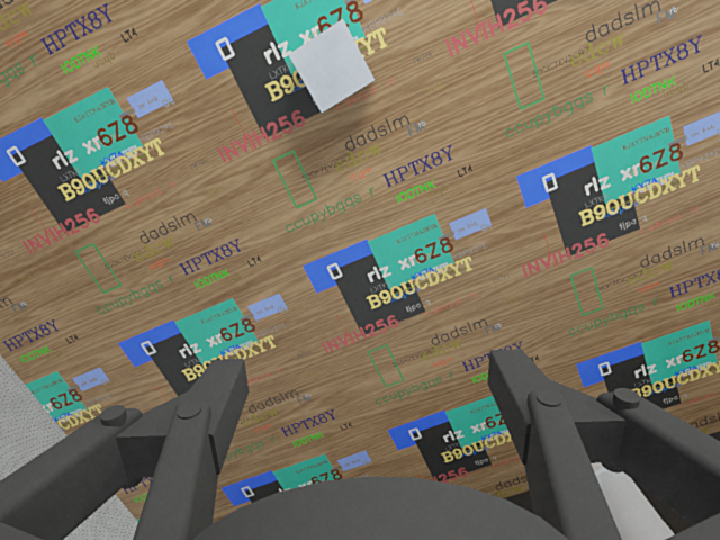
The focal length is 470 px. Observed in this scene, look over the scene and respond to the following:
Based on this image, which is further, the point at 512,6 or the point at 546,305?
the point at 546,305

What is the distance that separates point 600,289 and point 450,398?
0.196 m

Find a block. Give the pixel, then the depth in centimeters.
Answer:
(332, 66), 35.7 centimeters

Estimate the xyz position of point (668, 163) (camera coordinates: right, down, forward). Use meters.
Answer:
(0.284, -0.098, 0.429)

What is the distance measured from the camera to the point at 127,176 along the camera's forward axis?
43.7 centimetres

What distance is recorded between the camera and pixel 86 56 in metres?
0.400

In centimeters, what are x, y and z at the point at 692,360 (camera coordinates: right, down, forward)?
(35.9, 9.8, 50.4)

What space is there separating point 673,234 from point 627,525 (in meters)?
0.302

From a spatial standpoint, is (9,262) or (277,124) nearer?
(277,124)

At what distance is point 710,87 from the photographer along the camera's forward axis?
405 millimetres

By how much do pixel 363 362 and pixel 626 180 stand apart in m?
0.314

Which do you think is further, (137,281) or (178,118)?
(137,281)

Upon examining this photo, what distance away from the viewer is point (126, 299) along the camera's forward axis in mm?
483

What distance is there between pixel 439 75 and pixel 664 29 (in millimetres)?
189

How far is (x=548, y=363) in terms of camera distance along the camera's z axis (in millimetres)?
507

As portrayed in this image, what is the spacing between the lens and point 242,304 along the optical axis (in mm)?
483

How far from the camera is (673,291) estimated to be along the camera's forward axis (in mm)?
475

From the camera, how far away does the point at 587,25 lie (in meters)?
0.389
